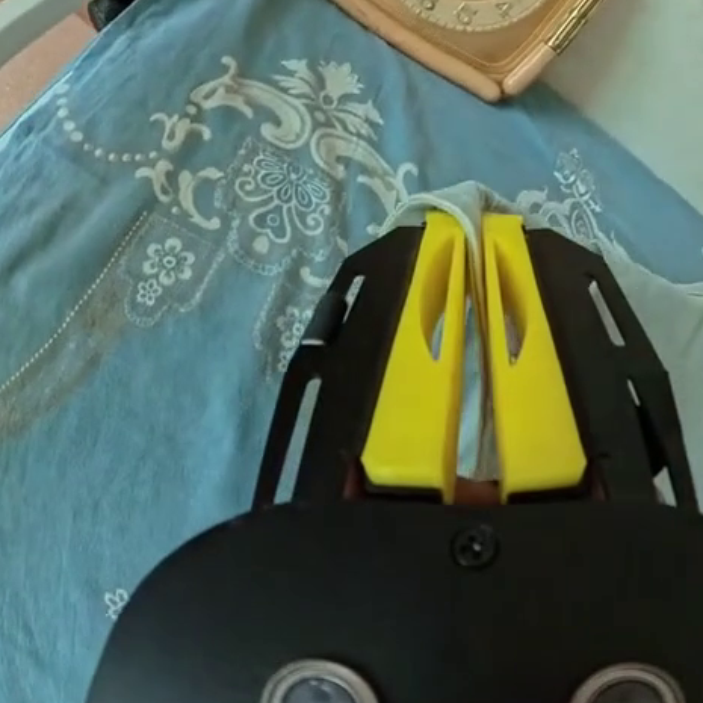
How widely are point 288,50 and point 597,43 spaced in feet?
1.36

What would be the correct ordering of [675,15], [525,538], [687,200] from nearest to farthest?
1. [525,538]
2. [675,15]
3. [687,200]

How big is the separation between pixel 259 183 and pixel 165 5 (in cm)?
19.5

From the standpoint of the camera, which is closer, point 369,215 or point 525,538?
point 525,538

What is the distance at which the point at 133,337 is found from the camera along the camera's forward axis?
236 mm

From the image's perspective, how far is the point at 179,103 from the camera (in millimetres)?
272

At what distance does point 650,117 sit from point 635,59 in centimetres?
10.5

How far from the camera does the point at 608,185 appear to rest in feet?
1.49

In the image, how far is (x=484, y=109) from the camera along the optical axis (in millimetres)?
402

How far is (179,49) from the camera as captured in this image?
277 mm

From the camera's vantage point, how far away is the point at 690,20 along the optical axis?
11.82 inches

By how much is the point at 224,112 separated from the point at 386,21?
22.3cm

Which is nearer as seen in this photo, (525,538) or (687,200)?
(525,538)

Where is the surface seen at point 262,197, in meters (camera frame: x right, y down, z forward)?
(-0.066, -0.102, 0.285)

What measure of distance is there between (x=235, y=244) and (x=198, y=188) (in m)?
0.05

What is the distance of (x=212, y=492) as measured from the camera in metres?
0.23

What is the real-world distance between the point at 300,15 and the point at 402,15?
4.70 inches

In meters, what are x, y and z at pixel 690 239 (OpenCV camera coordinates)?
(0.526, -0.149, 0.505)

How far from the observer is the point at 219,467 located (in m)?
0.24

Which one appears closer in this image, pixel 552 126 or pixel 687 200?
pixel 552 126

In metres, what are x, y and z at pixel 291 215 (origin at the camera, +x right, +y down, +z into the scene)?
(-0.045, -0.092, 0.291)

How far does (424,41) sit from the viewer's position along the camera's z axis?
368 mm

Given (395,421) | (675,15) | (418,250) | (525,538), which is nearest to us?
(525,538)
